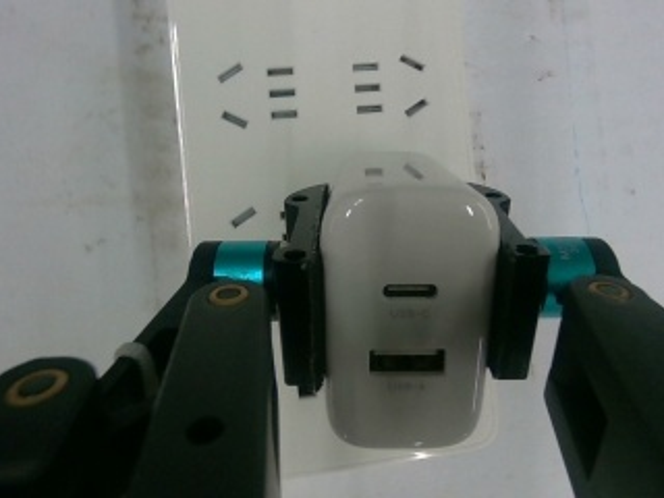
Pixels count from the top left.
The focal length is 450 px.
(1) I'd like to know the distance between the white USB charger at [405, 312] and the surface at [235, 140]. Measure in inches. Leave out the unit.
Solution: 3.0
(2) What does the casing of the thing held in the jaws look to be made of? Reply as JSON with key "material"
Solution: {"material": "plastic"}
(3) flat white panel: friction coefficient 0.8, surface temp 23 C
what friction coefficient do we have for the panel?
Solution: 0.8
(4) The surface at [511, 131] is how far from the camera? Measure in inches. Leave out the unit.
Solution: 6.6
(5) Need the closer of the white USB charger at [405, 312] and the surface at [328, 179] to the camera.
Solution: white USB charger at [405, 312]
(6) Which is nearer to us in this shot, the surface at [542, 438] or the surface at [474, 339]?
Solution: surface at [474, 339]
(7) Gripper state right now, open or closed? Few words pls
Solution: closed on an object
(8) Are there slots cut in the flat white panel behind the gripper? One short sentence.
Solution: Yes, the white panel has several small slots in it.
